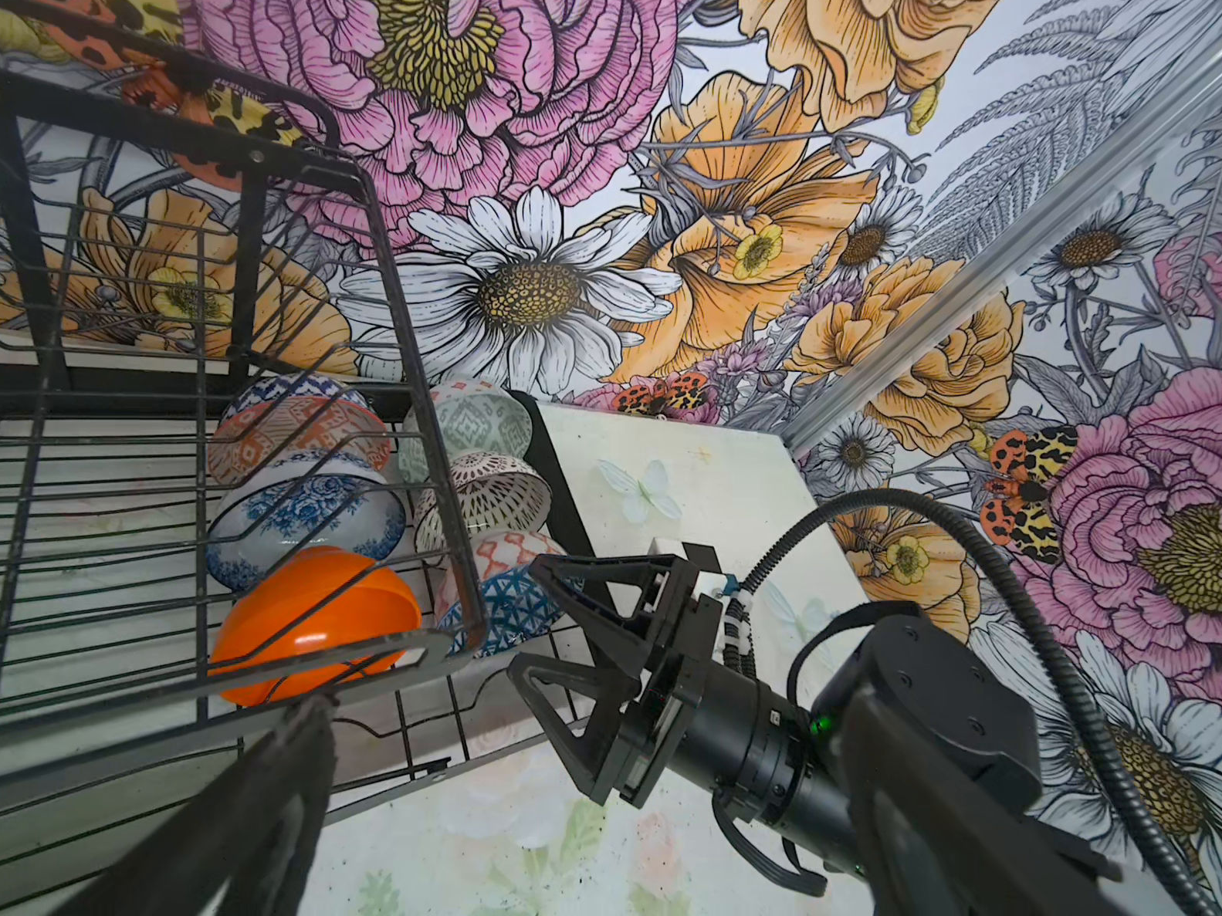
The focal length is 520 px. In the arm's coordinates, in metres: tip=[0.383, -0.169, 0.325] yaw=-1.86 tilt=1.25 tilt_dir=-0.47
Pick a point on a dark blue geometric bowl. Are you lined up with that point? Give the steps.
Dark blue geometric bowl: at (510, 613)
Spot straight below the gripper: (334, 875)
Error right in the picture ≈ 0.078 m
Error up in the picture ≈ 0.152 m
Picture right, in the arm's axes = (cos(yaw), sin(yaw)) = (cos(-1.86), sin(-1.86)) = (-0.285, -0.958)
Picture up, in the arm's axes = (-sin(yaw), cos(yaw)) = (0.958, -0.285)
Move = error right × picture right + error up × picture up = 0.078 × (-0.285, -0.958) + 0.152 × (0.958, -0.285) = (0.123, -0.118) m
New position = tip + move = (0.383, -0.169) + (0.123, -0.118) = (0.506, -0.287) m
Length of the move = √(0.123² + (-0.118)²) = 0.170 m
Lined up (within 0.02 m)? 0.170 ≥ 0.02, so no
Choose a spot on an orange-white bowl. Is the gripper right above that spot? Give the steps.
Orange-white bowl: at (302, 431)
Spot straight below the gripper: (334, 875)
Error right in the picture ≈ -0.097 m
Error up in the picture ≈ 0.200 m
Picture right, in the arm's axes = (cos(yaw), sin(yaw)) = (cos(-1.86), sin(-1.86)) = (-0.285, -0.958)
Picture up, in the arm's axes = (-sin(yaw), cos(yaw)) = (0.958, -0.285)
Move = error right × picture right + error up × picture up = -0.097 × (-0.285, -0.958) + 0.200 × (0.958, -0.285) = (0.219, 0.036) m
New position = tip + move = (0.383, -0.169) + (0.219, 0.036) = (0.602, -0.133) m
Length of the move = √(0.219² + 0.036²) = 0.222 m
Lined up (within 0.02 m)? 0.222 ≥ 0.02, so no
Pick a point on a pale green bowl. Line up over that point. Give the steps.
Pale green bowl: at (468, 420)
Spot straight below the gripper: (334, 875)
Error right in the picture ≈ 0.008 m
Error up in the picture ≈ 0.278 m
Picture right, in the arm's axes = (cos(yaw), sin(yaw)) = (cos(-1.86), sin(-1.86)) = (-0.285, -0.958)
Picture up, in the arm's axes = (-sin(yaw), cos(yaw)) = (0.958, -0.285)
Move = error right × picture right + error up × picture up = 0.008 × (-0.285, -0.958) + 0.278 × (0.958, -0.285) = (0.264, -0.087) m
New position = tip + move = (0.383, -0.169) + (0.264, -0.087) = (0.647, -0.256) m
Length of the move = √(0.264² + (-0.087)²) = 0.278 m
Lined up before moving (within 0.02 m)? 0.278 ≥ 0.02, so no
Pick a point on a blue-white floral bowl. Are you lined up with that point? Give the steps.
Blue-white floral bowl: at (306, 512)
Spot straight below the gripper: (334, 875)
Error right in the picture ≈ -0.083 m
Error up in the picture ≈ 0.187 m
Picture right, in the arm's axes = (cos(yaw), sin(yaw)) = (cos(-1.86), sin(-1.86)) = (-0.285, -0.958)
Picture up, in the arm's axes = (-sin(yaw), cos(yaw)) = (0.958, -0.285)
Move = error right × picture right + error up × picture up = -0.083 × (-0.285, -0.958) + 0.187 × (0.958, -0.285) = (0.203, 0.026) m
New position = tip + move = (0.383, -0.169) + (0.203, 0.026) = (0.586, -0.143) m
Length of the move = √(0.203² + 0.026²) = 0.205 m
Lined up (within 0.02 m)? 0.205 ≥ 0.02, so no
